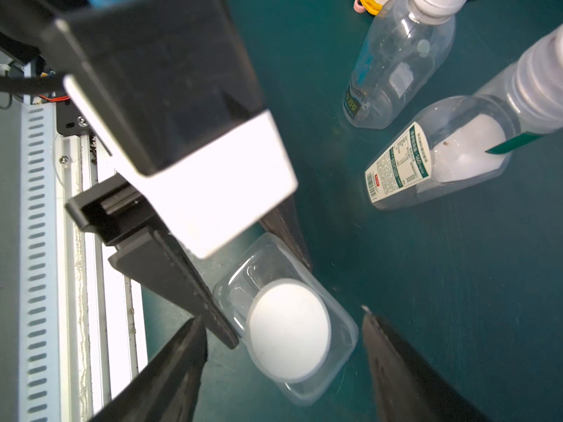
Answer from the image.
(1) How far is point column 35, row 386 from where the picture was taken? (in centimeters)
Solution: It's roughly 25.5 cm from the lens.
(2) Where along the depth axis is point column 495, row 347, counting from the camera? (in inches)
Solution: Somewhere near 10.8 in.
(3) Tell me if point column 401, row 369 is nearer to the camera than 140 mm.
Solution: yes
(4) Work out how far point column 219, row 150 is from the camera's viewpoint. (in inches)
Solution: Close to 1.9 in.
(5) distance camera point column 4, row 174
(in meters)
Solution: 0.291 m.
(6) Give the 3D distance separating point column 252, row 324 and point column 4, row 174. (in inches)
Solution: Around 15.4 in.
